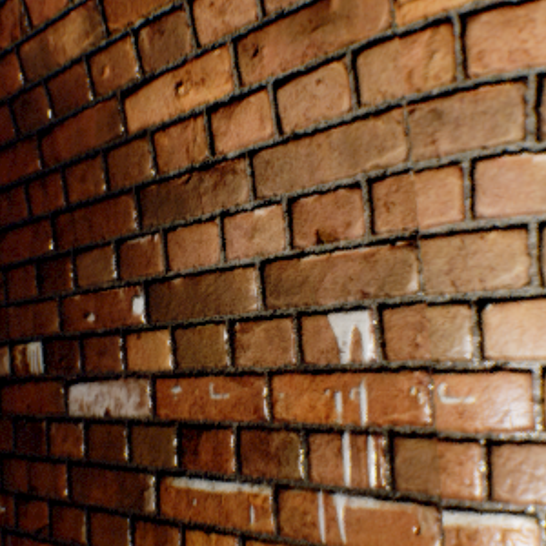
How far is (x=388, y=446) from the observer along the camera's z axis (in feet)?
2.78

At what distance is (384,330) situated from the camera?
865 mm

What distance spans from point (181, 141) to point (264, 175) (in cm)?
19

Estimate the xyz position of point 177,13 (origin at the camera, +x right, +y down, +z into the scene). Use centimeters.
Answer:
(-17, -45, 105)

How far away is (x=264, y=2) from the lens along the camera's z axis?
37.9 inches

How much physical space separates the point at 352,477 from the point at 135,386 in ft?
1.58

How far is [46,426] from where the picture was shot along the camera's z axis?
128 cm

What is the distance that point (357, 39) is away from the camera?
2.92ft

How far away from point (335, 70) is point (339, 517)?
673 mm

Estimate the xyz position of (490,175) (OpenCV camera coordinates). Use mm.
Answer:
(279, -123, 811)

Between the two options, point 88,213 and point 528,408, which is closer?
point 528,408

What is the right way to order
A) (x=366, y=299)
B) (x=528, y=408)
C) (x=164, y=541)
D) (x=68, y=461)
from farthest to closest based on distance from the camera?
(x=68, y=461), (x=164, y=541), (x=366, y=299), (x=528, y=408)

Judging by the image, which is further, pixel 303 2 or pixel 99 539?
pixel 99 539

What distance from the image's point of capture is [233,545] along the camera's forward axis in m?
0.97

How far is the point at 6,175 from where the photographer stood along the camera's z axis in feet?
4.47

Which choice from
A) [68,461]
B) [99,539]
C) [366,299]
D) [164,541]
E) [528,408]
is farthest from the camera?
[68,461]

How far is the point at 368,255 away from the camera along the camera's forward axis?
0.88 metres

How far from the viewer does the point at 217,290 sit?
103cm

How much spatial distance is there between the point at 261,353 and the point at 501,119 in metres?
0.49

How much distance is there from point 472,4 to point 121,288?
2.50ft

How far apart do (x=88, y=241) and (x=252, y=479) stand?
2.00 feet

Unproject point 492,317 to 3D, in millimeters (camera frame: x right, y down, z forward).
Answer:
(283, 62, 799)

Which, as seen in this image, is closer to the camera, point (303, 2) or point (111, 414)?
point (303, 2)
